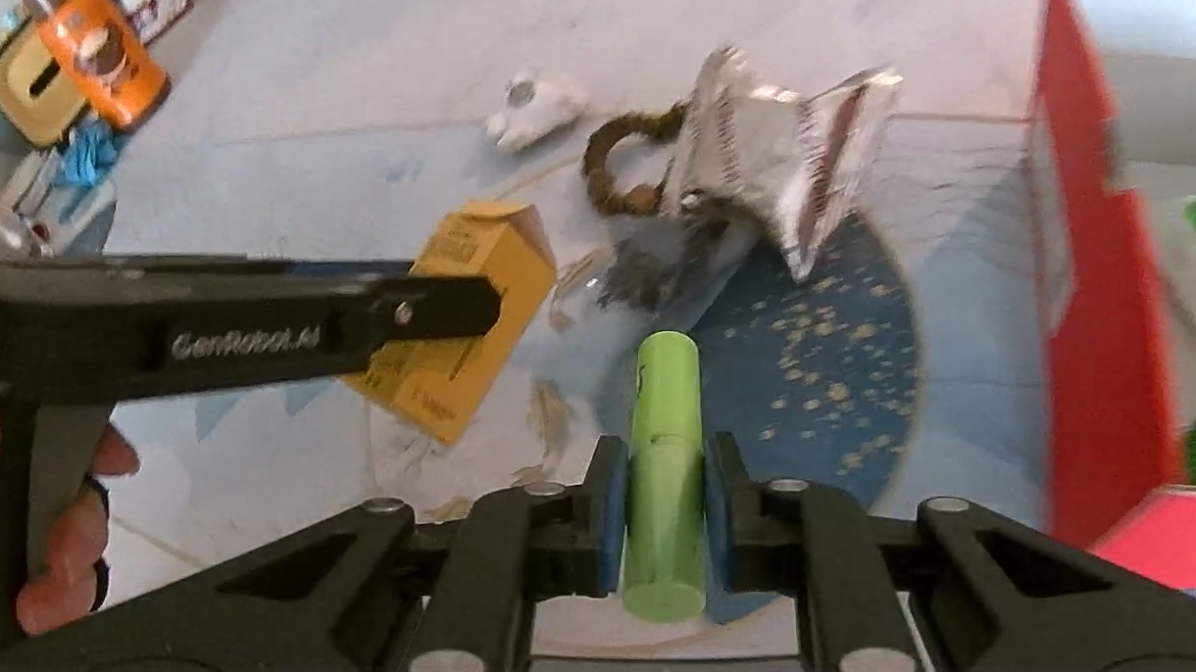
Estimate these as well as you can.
Prompt: Does the figurine located at (532, 106) measure less than 7.9 cm from side to side? Answer yes or no.
Response: Yes.

Prompt: Farther one, the yellow carton located at (457, 379) or the figurine located at (532, 106)?
Response: I think the figurine.

Prompt: Next: the red box located at (1103, 311) or the green tube located at (662, 477), which is closer to the camera?
Response: The green tube sits closer.

